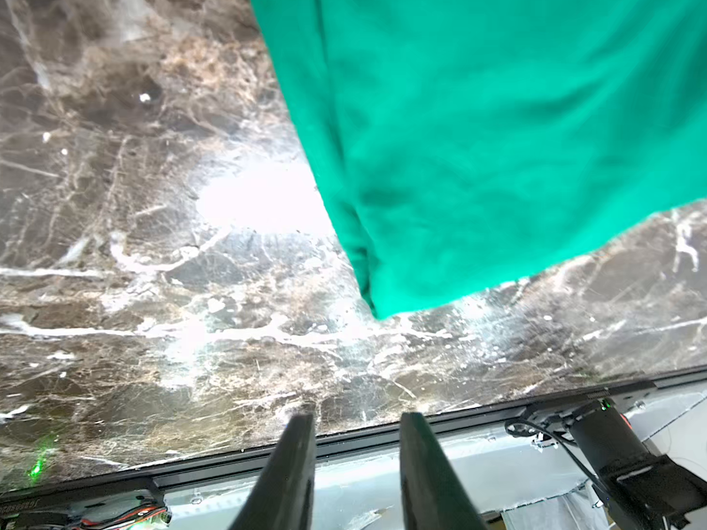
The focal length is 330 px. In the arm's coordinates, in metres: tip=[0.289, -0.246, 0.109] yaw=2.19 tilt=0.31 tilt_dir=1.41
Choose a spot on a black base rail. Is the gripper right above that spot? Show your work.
Black base rail: at (10, 506)
Spot straight below the gripper: (313, 221)
Error right in the image ≈ -0.271 m
Error up in the image ≈ -0.225 m
Image right, in the arm's axes = (cos(yaw), sin(yaw)) = (cos(2.19), sin(2.19)) = (-0.580, 0.814)
Image up, in the arm's axes = (-sin(yaw), cos(yaw)) = (-0.814, -0.580)
Move = error right * image right + error up * image up = -0.271 * (-0.580, 0.814) + (-0.225) * (-0.814, -0.580) = (0.340, -0.090) m
Goal = tip + move = (0.289, -0.246) + (0.340, -0.090) = (0.629, -0.336) m
Distance to move = sqrt(0.340^2 + (-0.090)^2) = 0.352 m
Lined up (within 0.02 m)? 0.352 >= 0.02, so no
